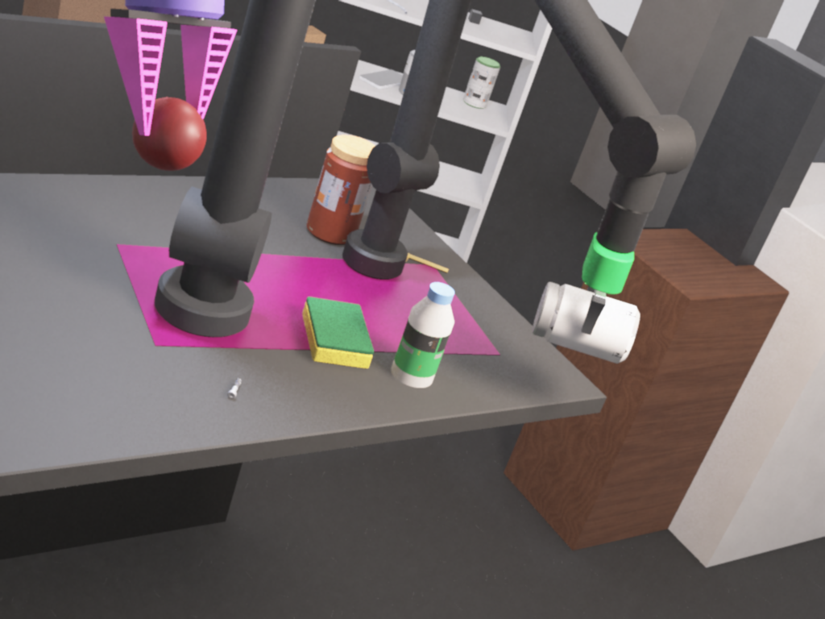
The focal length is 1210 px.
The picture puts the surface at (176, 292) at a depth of 1.42 m.
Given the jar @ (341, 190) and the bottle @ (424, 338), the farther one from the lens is the jar.
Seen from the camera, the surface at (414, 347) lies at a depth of 1.44 m.
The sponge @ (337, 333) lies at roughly 1.47 m from the camera.
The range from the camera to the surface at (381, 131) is 4.70 m.
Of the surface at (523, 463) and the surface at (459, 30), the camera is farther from the surface at (523, 463).
